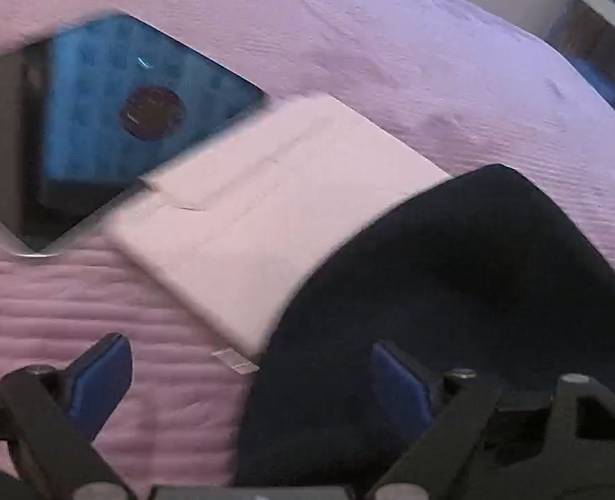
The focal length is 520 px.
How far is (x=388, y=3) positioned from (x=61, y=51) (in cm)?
50.7

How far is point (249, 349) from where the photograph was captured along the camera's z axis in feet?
0.696

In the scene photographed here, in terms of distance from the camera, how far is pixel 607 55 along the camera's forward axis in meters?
1.895

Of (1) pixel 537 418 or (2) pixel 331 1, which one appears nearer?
(1) pixel 537 418

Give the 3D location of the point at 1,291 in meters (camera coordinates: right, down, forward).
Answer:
(-0.120, 0.018, 0.178)

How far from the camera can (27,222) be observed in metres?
0.203

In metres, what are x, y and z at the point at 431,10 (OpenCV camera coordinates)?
(0.203, -0.373, 0.735)

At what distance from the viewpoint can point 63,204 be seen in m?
0.219

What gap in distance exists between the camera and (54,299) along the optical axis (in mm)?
186

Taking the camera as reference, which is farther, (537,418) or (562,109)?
(562,109)

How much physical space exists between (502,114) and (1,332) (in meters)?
0.521

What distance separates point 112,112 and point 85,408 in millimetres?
221

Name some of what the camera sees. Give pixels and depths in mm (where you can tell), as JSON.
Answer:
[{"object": "tablet", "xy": [77, 147], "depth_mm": 246}, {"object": "dark garment", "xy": [456, 306]}, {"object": "pink case", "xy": [284, 210]}]

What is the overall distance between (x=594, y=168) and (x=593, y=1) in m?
1.480

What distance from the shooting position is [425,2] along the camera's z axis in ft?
2.483

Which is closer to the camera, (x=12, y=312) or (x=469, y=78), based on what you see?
(x=12, y=312)

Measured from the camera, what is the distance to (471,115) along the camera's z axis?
0.484 m

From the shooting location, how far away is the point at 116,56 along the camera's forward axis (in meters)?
0.316
